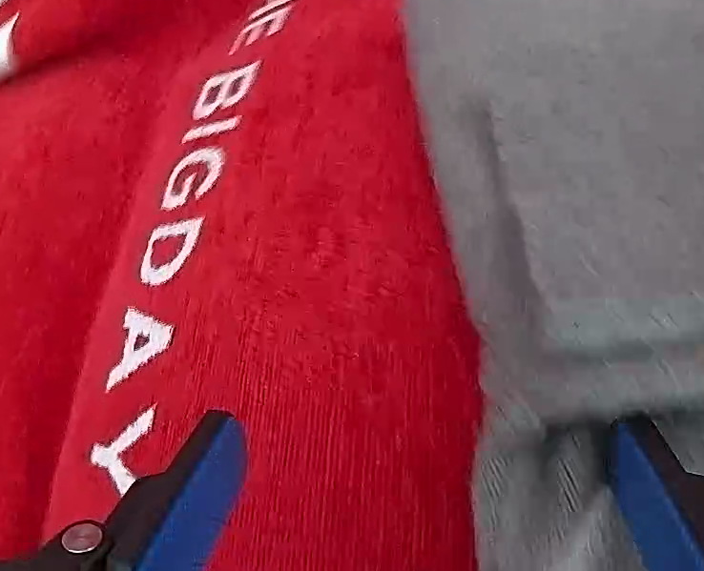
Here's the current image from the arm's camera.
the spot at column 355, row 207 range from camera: 6.9in
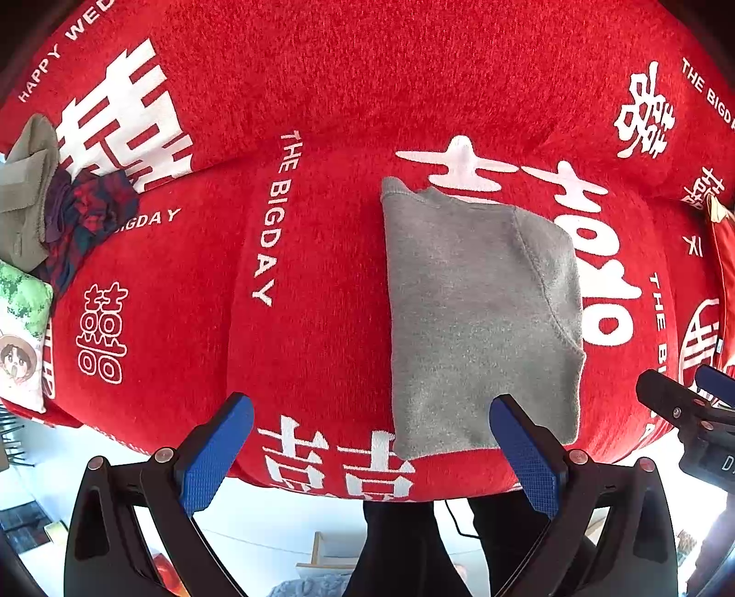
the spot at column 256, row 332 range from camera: 12.9in
